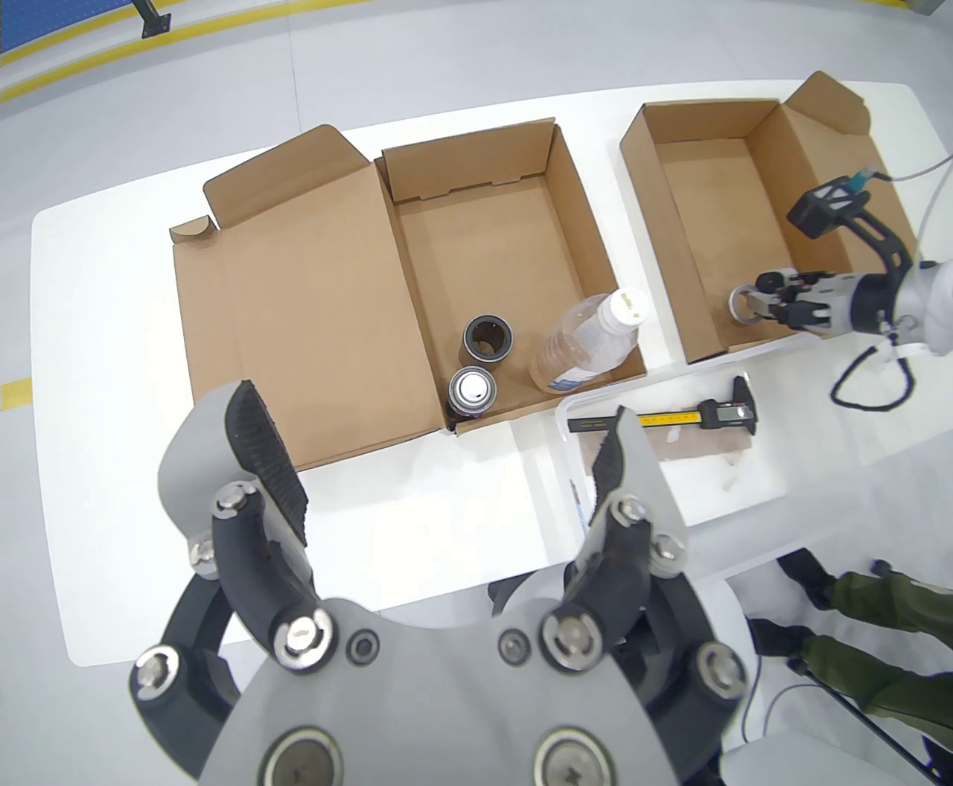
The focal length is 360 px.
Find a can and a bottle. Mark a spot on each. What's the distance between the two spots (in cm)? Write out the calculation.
Can: at (471, 391), depth ≈ 31.9 cm
Bottle: at (597, 334), depth ≈ 27.7 cm
Gap in the image plane ≈ 10.6 cm
Depth gap = 31.9 - 27.7 = 4.2 cm
Total distance = √(gap in the image plane² + depth gap²) = √(10.6² + 4.2²) = 11.4 cm
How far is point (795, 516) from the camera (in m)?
0.37
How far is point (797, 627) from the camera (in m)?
1.04
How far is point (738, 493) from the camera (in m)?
0.42
